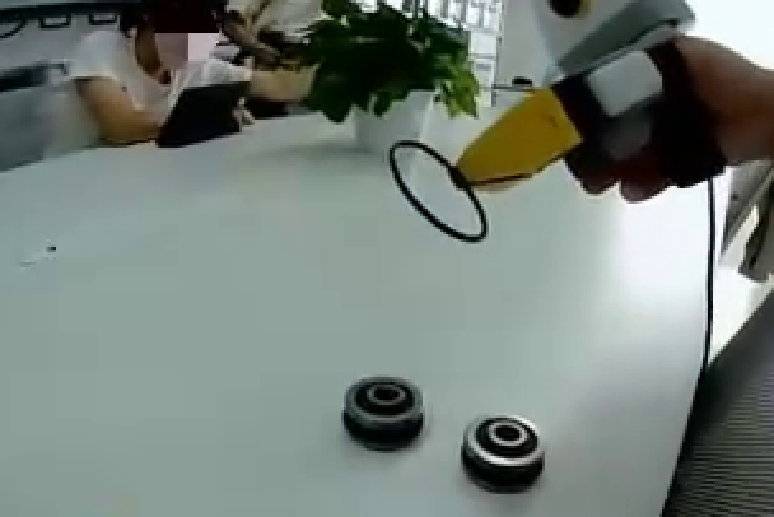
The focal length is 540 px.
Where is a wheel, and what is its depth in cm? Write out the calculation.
Location: (385, 411)
Edge pixels: (342, 413), (423, 413)
Size in pixels = 423 - 342 = 81 px
Physical size: about 4.2 cm
Distance from the camera = focal length * physical size / size in pixels = 540 * 4.2 / 81 = 28.0 cm
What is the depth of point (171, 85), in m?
1.053
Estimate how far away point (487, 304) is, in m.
0.440
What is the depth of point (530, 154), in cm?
19.4
